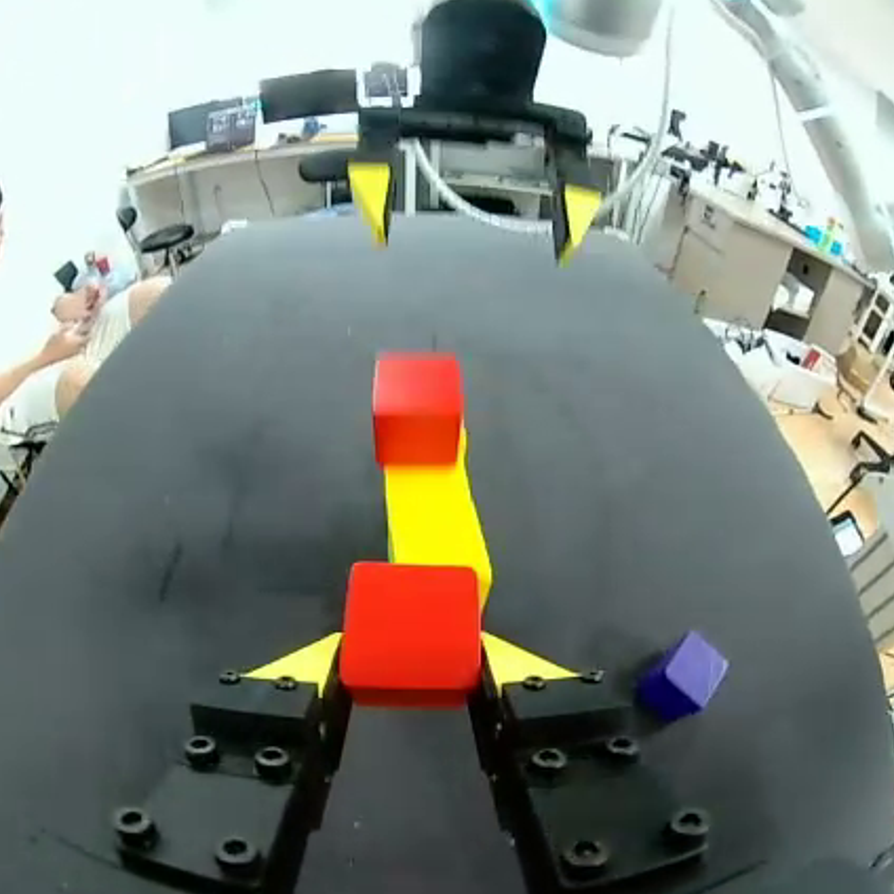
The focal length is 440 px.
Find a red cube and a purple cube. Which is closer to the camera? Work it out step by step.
Red cube: pixel (414, 614), depth ≈ 9.7 cm
Purple cube: pixel (686, 677), depth ≈ 16.2 cm
Depths: 9.7 < 16.2
Closer: red cube
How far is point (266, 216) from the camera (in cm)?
260.5
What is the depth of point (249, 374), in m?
0.353
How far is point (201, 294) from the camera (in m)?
0.467
